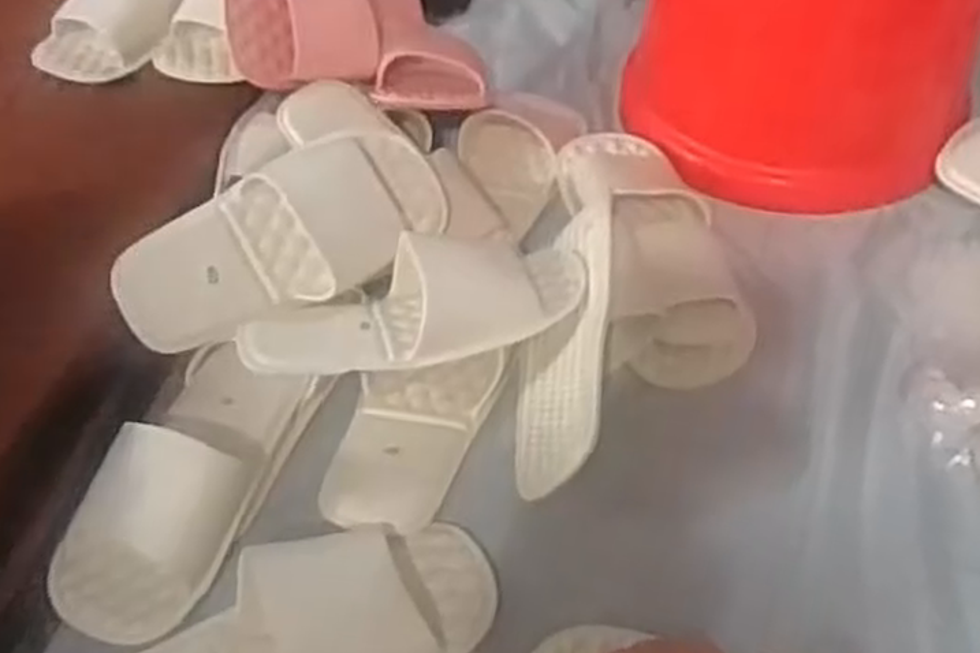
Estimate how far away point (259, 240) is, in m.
0.68
